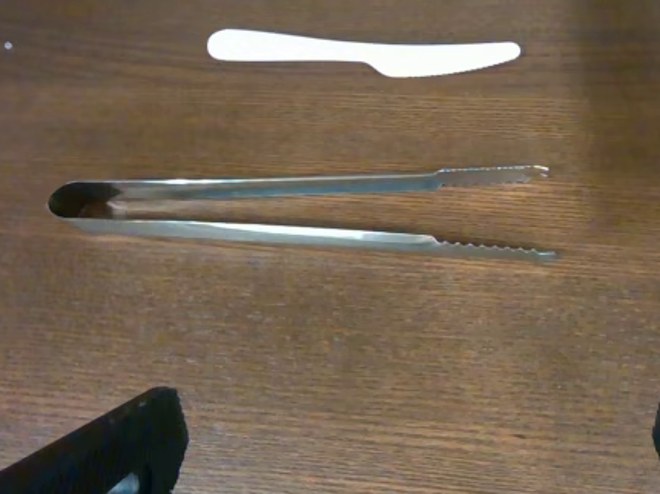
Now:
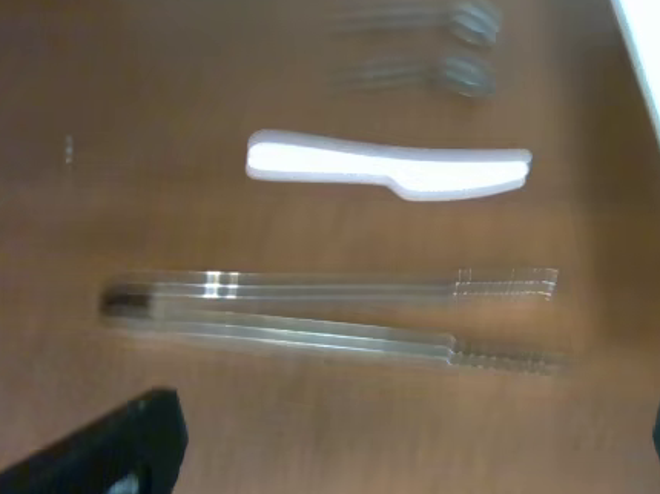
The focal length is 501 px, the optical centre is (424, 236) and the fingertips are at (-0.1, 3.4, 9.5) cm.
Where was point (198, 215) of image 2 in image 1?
[157, 105]
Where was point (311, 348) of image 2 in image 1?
[285, 242]
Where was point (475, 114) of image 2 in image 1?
out of view
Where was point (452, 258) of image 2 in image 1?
[436, 143]
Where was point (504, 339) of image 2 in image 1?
[492, 232]
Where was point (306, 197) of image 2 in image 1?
[275, 77]
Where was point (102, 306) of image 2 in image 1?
[55, 207]
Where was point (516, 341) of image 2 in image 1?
[506, 232]
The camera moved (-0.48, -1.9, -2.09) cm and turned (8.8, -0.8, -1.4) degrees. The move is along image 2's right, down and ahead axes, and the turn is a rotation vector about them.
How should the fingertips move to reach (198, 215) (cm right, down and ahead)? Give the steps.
Match in image 1: (157, 105)
Lens distortion: small
Without the rotation = (157, 105) rotated by (-8.8, 0.8, 1.4) degrees = (176, 179)
Disparity in y = 179 - 215 = -36 px
Pixels from centre = 179 - 236 = -57 px
Depth = (focal length * move down - pixels from centre * move ahead) / disparity = (501 * (-1.9) - (-57) * (-2.09)) / (-36) = (-951.9 - 119.13) / (-36) = -1071.03 / (-36) = 29.8 cm
Right of the camera = (x - centre x) * depth / focal length = (198 - 424) * 29.8 / 501 = -13.4 cm
Down from the camera = (y - centre y) * depth / focal length = (215 - 236) * 29.8 / 501 = -1.2 cm
From the fingertips = (right, down, depth) - fingertips = (-13.4, -1.2, 29.8) - (-0.1, 3.4, 9.5) = (-13.3, -4.6, 20.3) cm
Would the fingertips close on that exact spot? no
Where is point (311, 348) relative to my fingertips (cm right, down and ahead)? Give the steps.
Match in image 1: (285, 242)
Lens distortion: small
Without the rotation = (285, 242) rotated by (-8.8, 0.8, 1.4) degrees = (290, 316)
Disparity in y = 316 - 348 = -32 px
Pixels from centre = 316 - 236 = 80 px
Depth = (focal length * move down - pixels from centre * move ahead) / disparity = (501 * (-1.9) - 80 * (-2.09)) / (-32) = (-951.9 - (-167.2)) / (-32) = -784.7 / (-32) = 24.5 cm
Right of the camera = (x - centre x) * depth / focal length = (311 - 424) * 24.5 / 501 = -5.5 cm
Down from the camera = (y - centre y) * depth / focal length = (348 - 236) * 24.5 / 501 = 5.5 cm
From the fingertips = (right, down, depth) - fingertips = (-5.5, 5.5, 24.5) - (-0.1, 3.4, 9.5) = (-5.4, 2.1, 15.0) cm
Would the fingertips close on that exact spot? no
